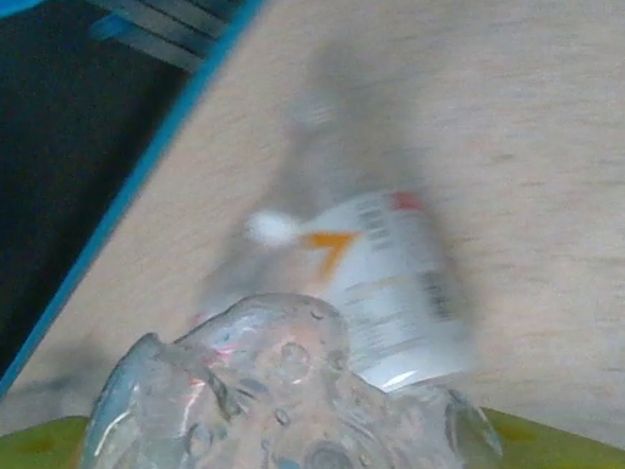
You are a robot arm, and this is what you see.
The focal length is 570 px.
Could you estimate how far pixel (215, 452) is from the camera? Report lengths in centimetres. Format: JSON

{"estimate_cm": 6.8}

Which of pixel (220, 462) and pixel (446, 84) is at the greater distance from the camera? Format: JSON

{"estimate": "pixel (446, 84)"}

Estimate the camera's range to pixel (142, 287). Report lengths in centimetres. Format: JSON

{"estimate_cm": 49.4}

what is distance between pixel (220, 462) and pixel (234, 175)
Report lengths in centimetres. Format: JSON

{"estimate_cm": 38.6}

